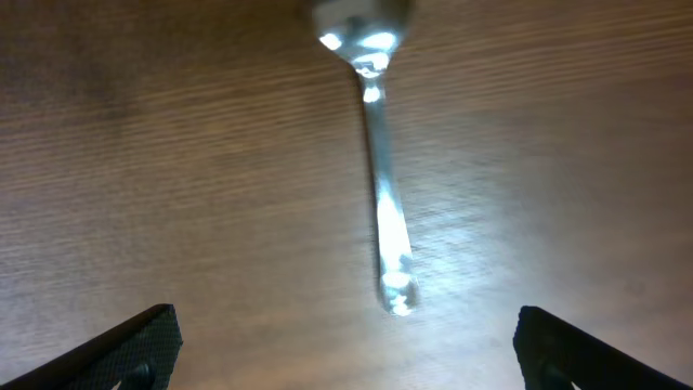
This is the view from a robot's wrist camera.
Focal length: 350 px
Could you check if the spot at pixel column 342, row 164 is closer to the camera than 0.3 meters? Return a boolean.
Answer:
true
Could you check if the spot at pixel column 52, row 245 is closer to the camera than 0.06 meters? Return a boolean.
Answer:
false
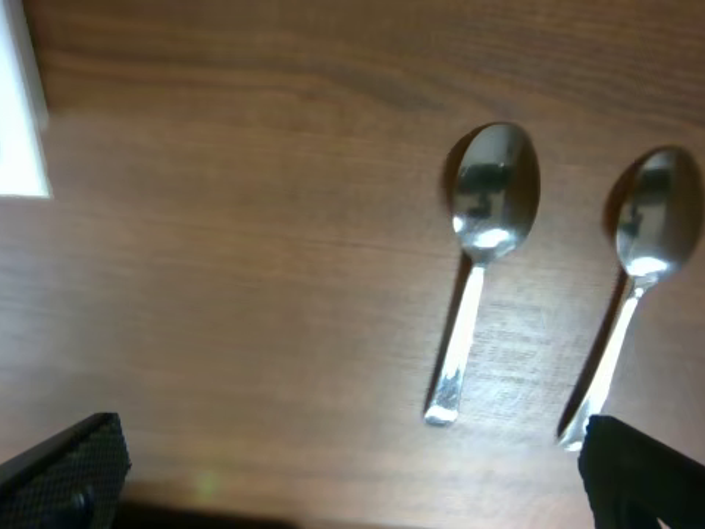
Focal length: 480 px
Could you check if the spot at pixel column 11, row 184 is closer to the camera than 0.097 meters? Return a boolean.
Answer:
false
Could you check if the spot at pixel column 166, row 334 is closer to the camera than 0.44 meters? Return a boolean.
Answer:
true
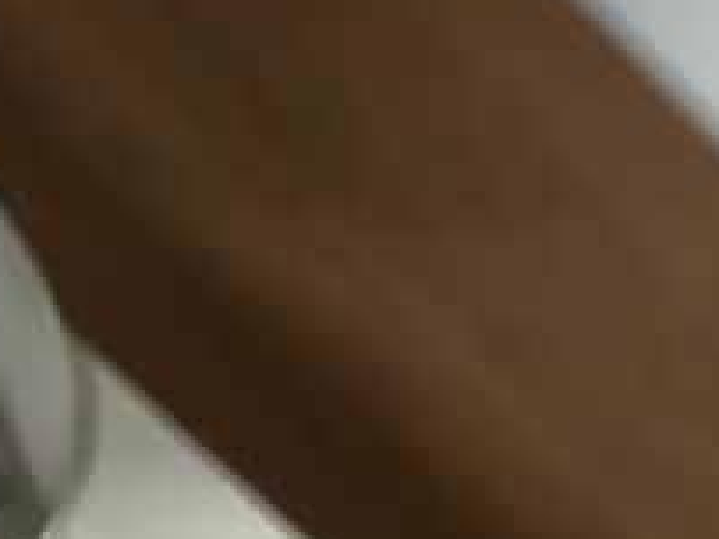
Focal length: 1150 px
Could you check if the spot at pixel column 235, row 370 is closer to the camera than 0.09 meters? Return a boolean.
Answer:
false
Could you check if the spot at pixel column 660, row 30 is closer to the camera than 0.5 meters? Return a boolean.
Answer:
true
